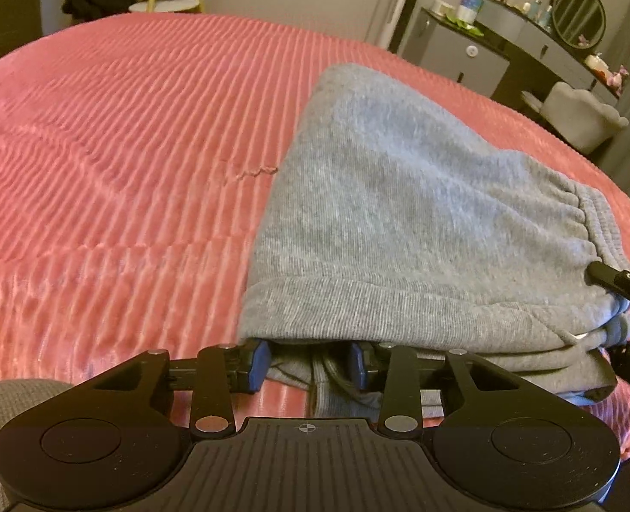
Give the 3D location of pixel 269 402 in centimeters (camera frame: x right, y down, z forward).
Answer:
(-1.9, 6.1, 12.3)

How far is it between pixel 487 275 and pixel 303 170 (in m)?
0.12

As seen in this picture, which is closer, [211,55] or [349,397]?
[349,397]

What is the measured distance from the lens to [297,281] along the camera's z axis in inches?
5.07

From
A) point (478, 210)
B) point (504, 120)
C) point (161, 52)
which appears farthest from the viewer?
point (504, 120)

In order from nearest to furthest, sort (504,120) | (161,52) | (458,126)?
(458,126) → (161,52) → (504,120)

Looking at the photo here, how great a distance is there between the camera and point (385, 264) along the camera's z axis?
14.8 centimetres

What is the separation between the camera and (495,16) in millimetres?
1029

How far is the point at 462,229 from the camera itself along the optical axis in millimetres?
172

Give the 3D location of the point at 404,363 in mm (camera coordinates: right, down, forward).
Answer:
(27, 33, 92)

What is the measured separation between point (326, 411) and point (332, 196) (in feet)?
0.33

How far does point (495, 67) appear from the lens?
1.12 metres

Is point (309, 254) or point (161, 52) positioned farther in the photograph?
point (161, 52)

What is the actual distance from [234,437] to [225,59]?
41.8 centimetres

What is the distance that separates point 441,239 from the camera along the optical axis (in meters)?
0.17

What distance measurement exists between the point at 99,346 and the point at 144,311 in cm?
3.0

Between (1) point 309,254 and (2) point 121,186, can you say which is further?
(2) point 121,186

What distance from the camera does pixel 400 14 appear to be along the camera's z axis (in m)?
1.17

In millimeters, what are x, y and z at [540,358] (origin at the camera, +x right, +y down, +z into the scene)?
(128, 58, 142)

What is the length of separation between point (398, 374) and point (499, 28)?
167.2 centimetres

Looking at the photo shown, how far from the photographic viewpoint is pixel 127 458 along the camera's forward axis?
1.86 inches

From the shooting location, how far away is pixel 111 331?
13.1 centimetres

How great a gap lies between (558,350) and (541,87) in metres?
1.68
